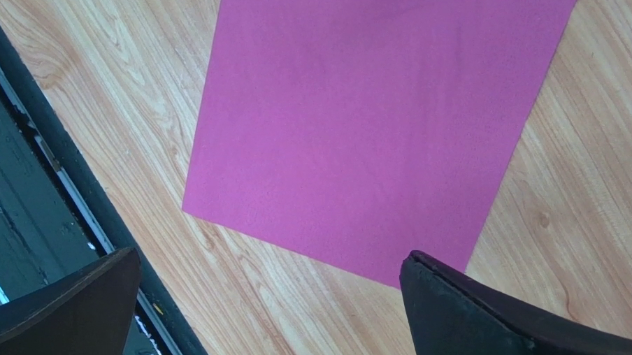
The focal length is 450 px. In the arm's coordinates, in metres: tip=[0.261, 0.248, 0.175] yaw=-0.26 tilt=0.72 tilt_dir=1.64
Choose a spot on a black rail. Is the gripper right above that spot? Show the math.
Black rail: pixel (17, 199)
Going straight down, the gripper lands at: (337, 184)
Error right in the picture: about -0.276 m
Error up in the picture: about -0.023 m
Picture right, in the arm's axes = (cos(yaw), sin(yaw)) = (cos(-0.26), sin(-0.26)) = (0.966, -0.257)
Picture up, in the arm's axes = (-sin(yaw), cos(yaw)) = (0.257, 0.966)
Move = error right * picture right + error up * picture up = -0.276 * (0.966, -0.257) + (-0.023) * (0.257, 0.966) = (-0.273, 0.049) m
Target = tip + move = (0.261, 0.248) + (-0.273, 0.049) = (-0.012, 0.297) m
Distance to move = sqrt((-0.273)^2 + 0.049^2) = 0.277 m
Lined up (within 0.02 m)? 0.277 >= 0.02, so no
